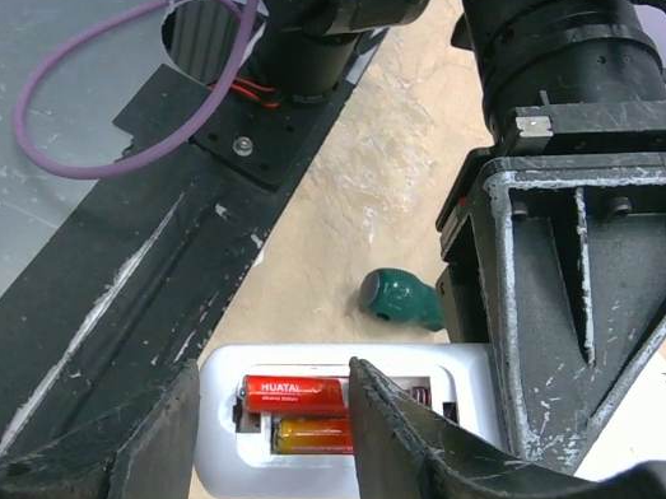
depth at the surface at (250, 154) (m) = 0.37
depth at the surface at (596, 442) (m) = 0.15
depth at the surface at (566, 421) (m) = 0.15
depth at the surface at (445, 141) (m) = 0.45
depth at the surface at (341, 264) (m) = 0.37
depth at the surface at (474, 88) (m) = 0.49
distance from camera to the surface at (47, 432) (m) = 0.26
